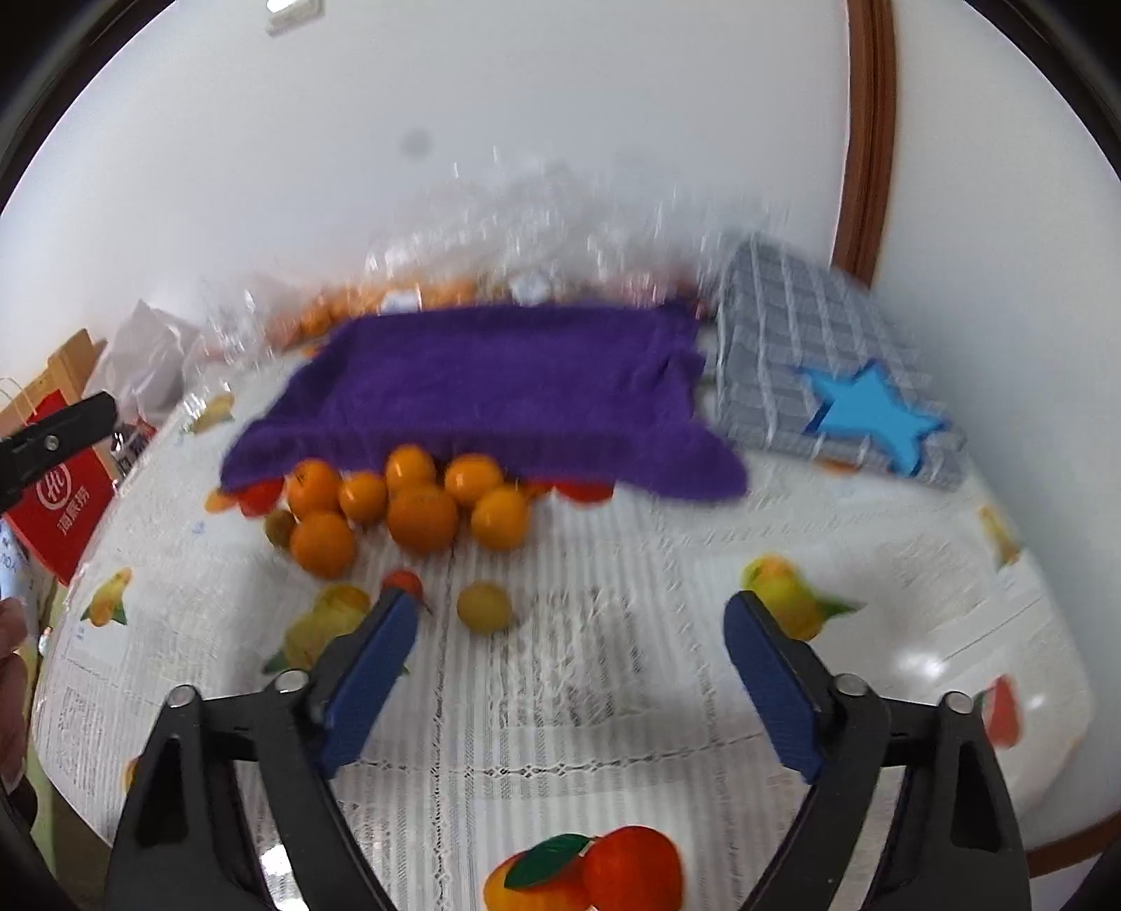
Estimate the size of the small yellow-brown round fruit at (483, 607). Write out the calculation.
Physical size ≈ 2.6 cm
Edges: (475, 583), (493, 633)
Size in pixels = √((493 − 475)² + (633 − 583)²) = 53 px
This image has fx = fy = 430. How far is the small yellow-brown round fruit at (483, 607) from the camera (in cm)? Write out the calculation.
Distance from the camera = focal length × physical size / size in pixels = 430 × 2.6 / 53 = 21.1 cm
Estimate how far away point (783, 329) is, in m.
0.372
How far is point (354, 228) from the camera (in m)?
0.475
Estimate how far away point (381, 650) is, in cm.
8.5
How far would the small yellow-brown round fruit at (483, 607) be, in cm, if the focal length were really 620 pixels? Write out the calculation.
Distance from the camera = focal length × physical size / size in pixels = 620 × 2.6 / 53 = 30.4 cm
